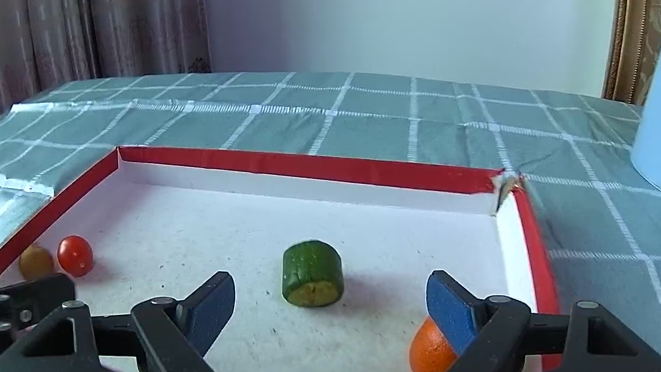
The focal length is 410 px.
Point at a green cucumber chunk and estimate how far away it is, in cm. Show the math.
Pixel: (312, 274)
Edges: (312, 239), (312, 308)
Apparent size = 308 - 239 = 69 px
Real size: about 3.7 cm
Depth = focal length * real size / apparent size = 410 * 3.7 / 69 = 22.0 cm
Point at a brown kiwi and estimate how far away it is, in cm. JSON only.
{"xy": [36, 261], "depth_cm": 21.2}
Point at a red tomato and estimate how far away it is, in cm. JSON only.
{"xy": [74, 255], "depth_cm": 22.2}
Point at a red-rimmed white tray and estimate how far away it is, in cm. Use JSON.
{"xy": [303, 165], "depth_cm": 29.7}
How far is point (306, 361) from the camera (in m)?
0.185
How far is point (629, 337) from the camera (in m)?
0.064
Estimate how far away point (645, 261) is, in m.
0.225
